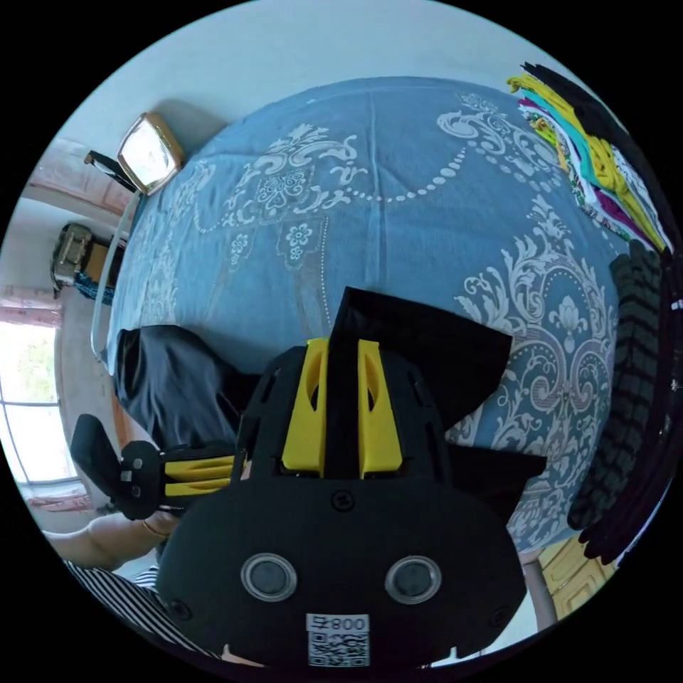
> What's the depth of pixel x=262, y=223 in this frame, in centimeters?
about 24.8 cm
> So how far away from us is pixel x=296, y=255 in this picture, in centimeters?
about 22.3 cm
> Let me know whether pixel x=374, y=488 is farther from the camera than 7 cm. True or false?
false
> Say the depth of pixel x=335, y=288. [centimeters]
about 20.5 cm
